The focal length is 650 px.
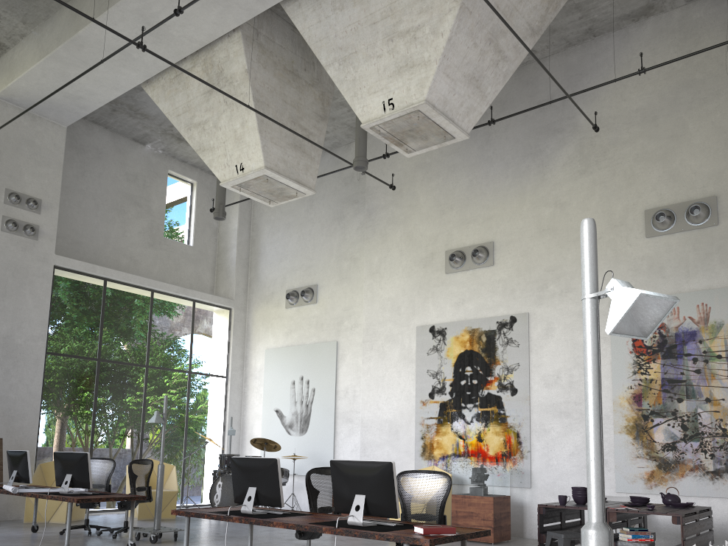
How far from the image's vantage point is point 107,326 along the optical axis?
3344 cm

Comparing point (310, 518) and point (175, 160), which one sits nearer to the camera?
point (310, 518)

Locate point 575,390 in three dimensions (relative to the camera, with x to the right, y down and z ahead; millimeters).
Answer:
(3472, 1918, 10461)

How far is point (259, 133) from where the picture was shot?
10.7m

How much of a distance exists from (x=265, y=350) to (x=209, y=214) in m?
4.04

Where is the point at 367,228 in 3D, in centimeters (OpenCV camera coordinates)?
(7, -93, 1416)

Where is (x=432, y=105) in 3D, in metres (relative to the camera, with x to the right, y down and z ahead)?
(0.92, -2.23, 9.05)

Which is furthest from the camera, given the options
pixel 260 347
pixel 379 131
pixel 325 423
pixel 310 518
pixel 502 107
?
pixel 260 347

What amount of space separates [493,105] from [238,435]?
9.59 metres

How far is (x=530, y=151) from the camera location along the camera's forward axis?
39.7 ft

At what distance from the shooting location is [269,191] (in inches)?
451

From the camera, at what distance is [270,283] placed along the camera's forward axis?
647 inches

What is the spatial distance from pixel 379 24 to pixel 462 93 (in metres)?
1.44

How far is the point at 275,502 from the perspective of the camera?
19.7 feet

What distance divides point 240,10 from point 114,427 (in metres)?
24.1

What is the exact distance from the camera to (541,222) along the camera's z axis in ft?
38.1

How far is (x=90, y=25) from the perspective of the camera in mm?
10663

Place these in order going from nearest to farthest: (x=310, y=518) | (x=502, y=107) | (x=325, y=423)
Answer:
(x=310, y=518), (x=502, y=107), (x=325, y=423)

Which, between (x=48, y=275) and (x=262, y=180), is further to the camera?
(x=48, y=275)

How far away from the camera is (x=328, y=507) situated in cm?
677

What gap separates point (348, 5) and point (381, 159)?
5.00m

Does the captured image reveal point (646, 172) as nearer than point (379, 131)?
No

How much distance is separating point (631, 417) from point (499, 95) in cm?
653
